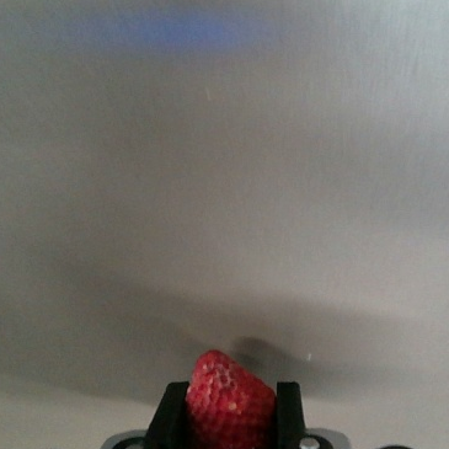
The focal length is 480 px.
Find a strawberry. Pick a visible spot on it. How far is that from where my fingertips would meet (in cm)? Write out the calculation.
Where the fingertips would meet: at (233, 411), depth ≈ 16.4 cm
Strawberry: at (230, 415), depth ≈ 13.7 cm
Forward = object depth - fingertip depth = 13.7 - 16.4 = -2.7 cm
Right of the fingertips ≈ 0.1 cm
Down from the fingertips ≈ -0.9 cm
Total distance = sqrt(forward^2 + right^2 + down^2) = sqrt((-2.7)^2 + 0.1^2 + (-0.9)^2) = 2.8 cm
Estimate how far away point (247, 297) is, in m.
0.149
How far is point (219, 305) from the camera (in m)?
0.150
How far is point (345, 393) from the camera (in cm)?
16.4
